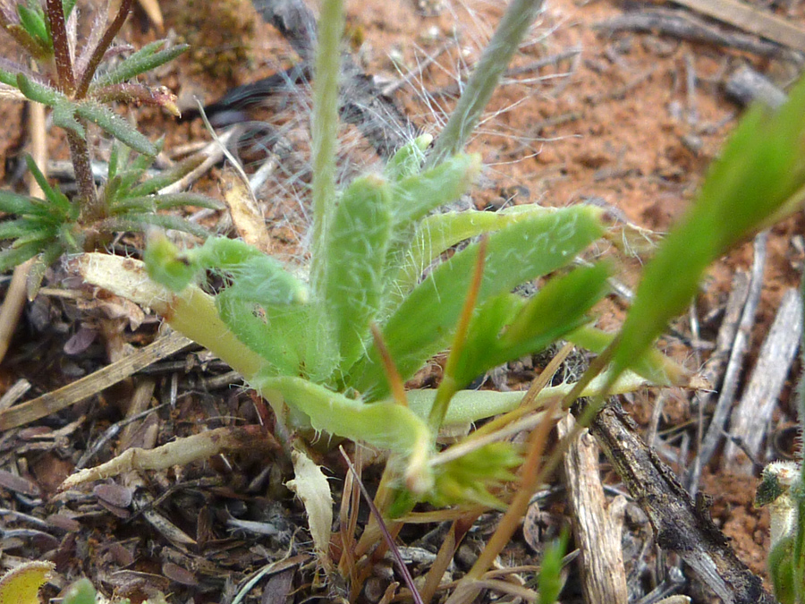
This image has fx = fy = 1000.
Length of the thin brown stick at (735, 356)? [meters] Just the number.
0.027
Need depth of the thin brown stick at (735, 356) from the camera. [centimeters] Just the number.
10.2
